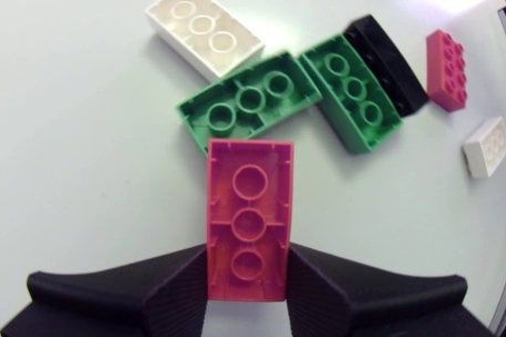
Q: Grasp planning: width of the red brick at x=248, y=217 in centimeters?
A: 3 cm
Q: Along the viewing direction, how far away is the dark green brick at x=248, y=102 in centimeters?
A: 12 cm
